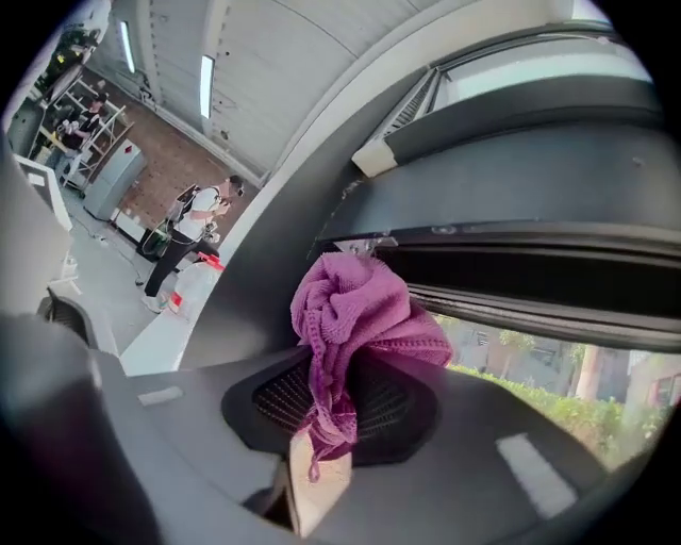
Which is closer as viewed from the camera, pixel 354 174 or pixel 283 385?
pixel 283 385

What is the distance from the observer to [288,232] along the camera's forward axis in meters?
0.134

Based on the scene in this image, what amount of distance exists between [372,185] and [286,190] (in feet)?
0.254

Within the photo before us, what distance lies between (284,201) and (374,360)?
138mm

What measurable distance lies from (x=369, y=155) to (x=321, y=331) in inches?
6.07

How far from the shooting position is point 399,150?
11.4 centimetres

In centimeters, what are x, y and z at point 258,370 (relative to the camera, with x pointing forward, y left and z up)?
(6.6, 3.8, -4.9)

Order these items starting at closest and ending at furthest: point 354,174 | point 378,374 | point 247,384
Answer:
point 247,384
point 378,374
point 354,174

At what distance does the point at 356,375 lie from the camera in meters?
0.096

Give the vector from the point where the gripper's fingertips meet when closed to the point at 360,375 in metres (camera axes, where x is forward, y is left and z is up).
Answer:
(-0.014, -0.022, -0.014)

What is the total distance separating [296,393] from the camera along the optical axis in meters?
0.085

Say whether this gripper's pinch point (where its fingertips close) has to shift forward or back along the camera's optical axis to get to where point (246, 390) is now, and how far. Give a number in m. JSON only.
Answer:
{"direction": "back", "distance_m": 0.056}

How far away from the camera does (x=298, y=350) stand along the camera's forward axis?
97 mm

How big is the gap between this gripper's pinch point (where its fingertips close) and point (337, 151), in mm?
181

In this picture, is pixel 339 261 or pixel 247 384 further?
pixel 339 261

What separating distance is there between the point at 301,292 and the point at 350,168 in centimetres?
13.5

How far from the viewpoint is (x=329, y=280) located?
0.109m

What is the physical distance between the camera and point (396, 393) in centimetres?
6.3

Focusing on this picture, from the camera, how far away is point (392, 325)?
0.087m

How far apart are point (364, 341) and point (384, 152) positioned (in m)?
0.152

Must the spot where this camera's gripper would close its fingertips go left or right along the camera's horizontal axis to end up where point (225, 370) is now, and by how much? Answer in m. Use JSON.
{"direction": "left", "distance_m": 0.047}

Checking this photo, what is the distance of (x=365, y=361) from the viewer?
0.087 m

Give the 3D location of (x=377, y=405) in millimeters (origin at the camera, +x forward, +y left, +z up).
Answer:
(77, -23, -79)

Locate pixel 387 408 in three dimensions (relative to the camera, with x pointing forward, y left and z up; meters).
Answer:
(0.068, -0.027, -0.073)

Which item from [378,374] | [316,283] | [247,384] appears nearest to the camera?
[247,384]
